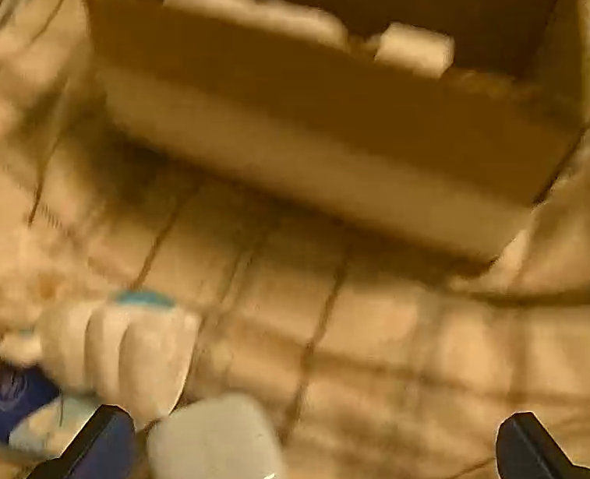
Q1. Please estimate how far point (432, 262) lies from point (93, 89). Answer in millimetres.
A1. Approximately 213 mm.

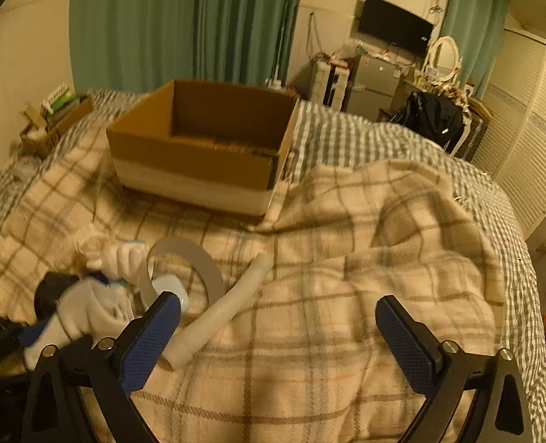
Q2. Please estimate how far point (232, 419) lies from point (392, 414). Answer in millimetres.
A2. Approximately 122 mm.

